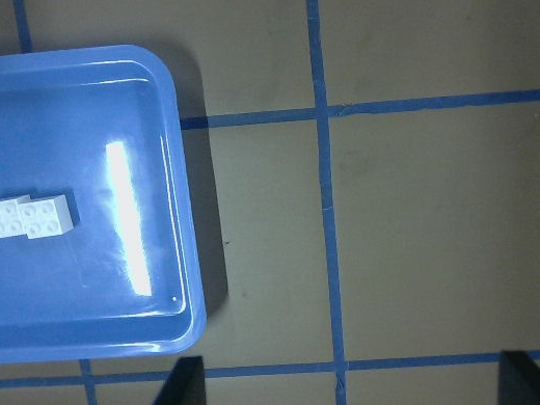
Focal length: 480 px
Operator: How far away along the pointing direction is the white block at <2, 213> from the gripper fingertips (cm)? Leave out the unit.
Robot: 25.8
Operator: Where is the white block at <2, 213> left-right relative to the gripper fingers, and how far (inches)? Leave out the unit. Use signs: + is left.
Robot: 11.1
